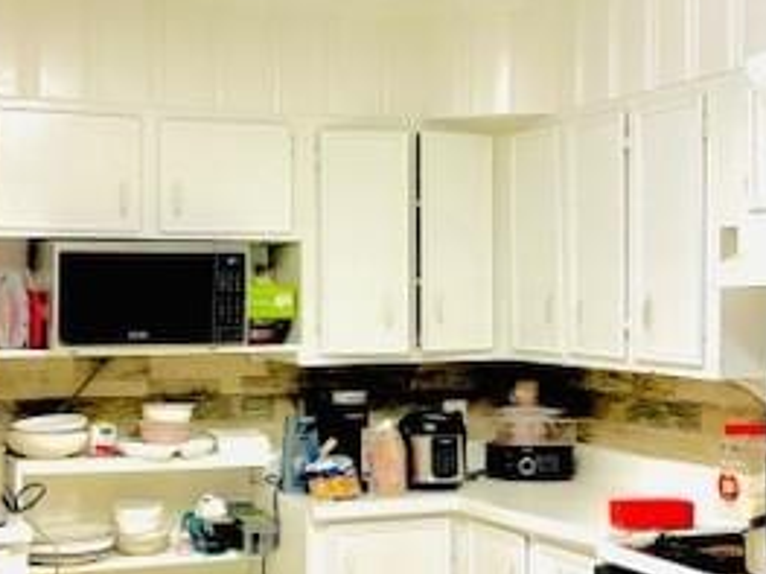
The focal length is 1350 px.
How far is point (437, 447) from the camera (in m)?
4.281
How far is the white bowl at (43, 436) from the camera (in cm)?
399.0
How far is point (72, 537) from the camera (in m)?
4.141
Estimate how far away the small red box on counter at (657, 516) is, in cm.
354.5
